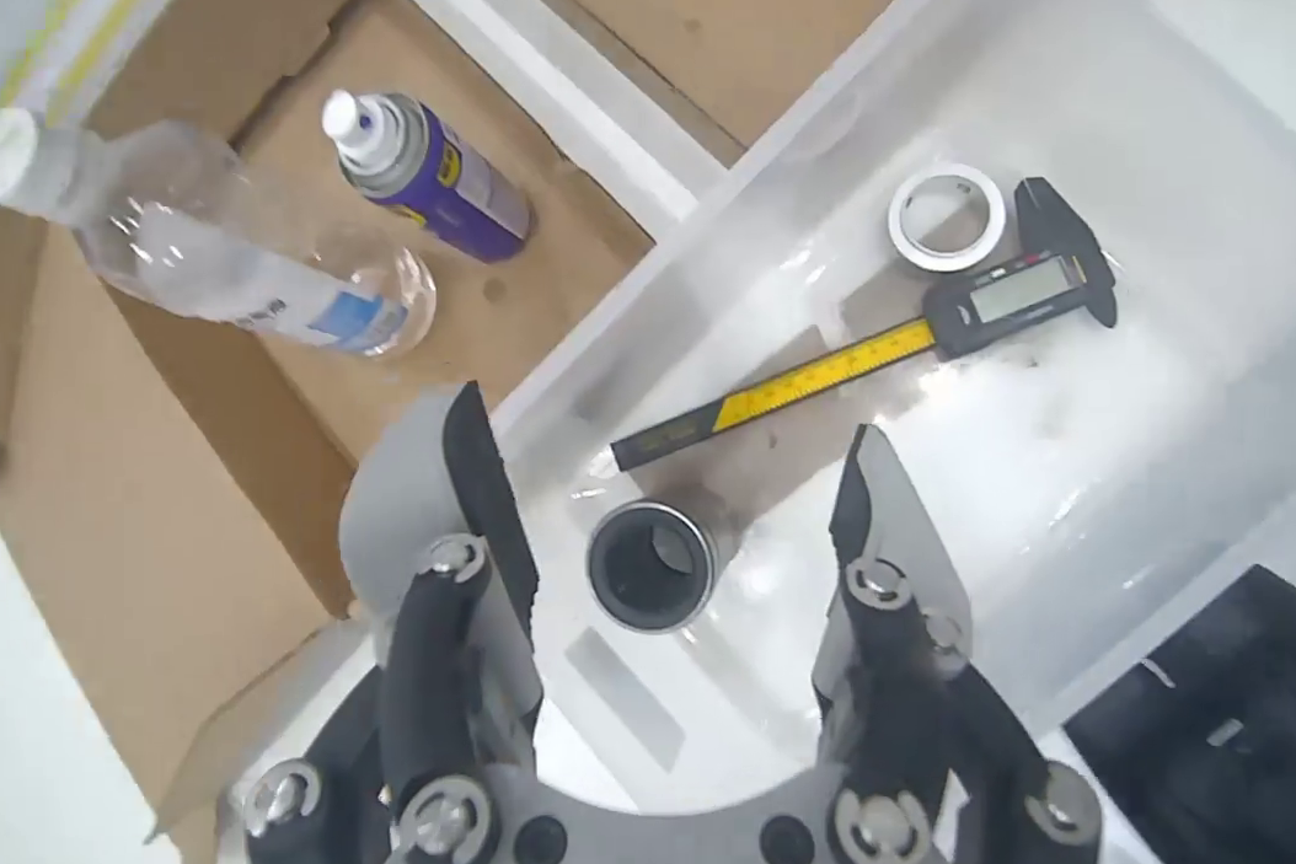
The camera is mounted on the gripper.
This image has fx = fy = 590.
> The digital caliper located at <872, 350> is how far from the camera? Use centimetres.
26.6 centimetres.
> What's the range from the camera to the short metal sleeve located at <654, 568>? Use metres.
0.244 metres.
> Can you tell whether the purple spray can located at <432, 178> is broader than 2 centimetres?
Yes.
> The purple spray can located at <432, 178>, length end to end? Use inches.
4.4 inches.
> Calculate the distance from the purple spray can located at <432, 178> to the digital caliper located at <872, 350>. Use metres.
0.202 metres.
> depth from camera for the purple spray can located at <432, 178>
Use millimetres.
235 millimetres.
